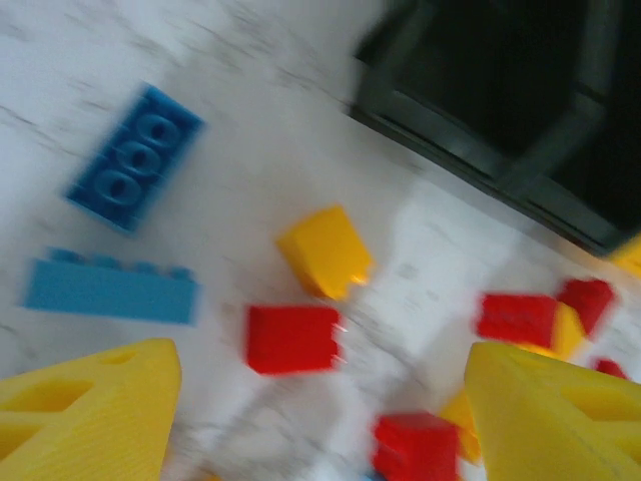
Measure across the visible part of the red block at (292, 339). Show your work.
Physical size ≈ 3.1 cm
Edges: (292, 373), (293, 307)
Size in the image = √((293 - 292)² + (373 - 307)²) = 66 px
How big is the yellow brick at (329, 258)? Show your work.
Physical size ≈ 4.2 cm
Edges: (305, 219), (348, 289)
Size in the image = √((348 - 305)² + (289 - 219)²) = 82 px
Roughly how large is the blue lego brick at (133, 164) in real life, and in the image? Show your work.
Physical size ≈ 6.2 cm
Edges: (98, 216), (176, 102)
Size in the image = √((176 - 98)² + (216 - 102)²) = 138 px
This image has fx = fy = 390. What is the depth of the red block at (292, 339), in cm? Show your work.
Distance = focal length · physical size / size in the image = 390 · 3.1 / 66 = 18.3 cm
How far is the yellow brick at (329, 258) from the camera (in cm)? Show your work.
Distance = focal length · physical size / size in the image = 390 · 4.2 / 82 = 20.0 cm
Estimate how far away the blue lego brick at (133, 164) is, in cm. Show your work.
Distance = focal length · physical size / size in the image = 390 · 6.2 / 138 = 17.5 cm
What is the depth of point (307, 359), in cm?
18.7
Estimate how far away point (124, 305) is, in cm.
15.8
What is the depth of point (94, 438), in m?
0.06
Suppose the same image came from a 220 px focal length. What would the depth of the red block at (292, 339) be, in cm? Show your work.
Distance = focal length · physical size / size in the image = 220 · 3.1 / 66 = 10.3 cm
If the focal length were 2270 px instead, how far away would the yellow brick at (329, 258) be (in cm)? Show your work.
Distance = focal length · physical size / size in the image = 2270 · 4.2 / 82 = 116.3 cm
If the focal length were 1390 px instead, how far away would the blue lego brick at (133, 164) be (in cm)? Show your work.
Distance = focal length · physical size / size in the image = 1390 · 6.2 / 138 = 62.4 cm
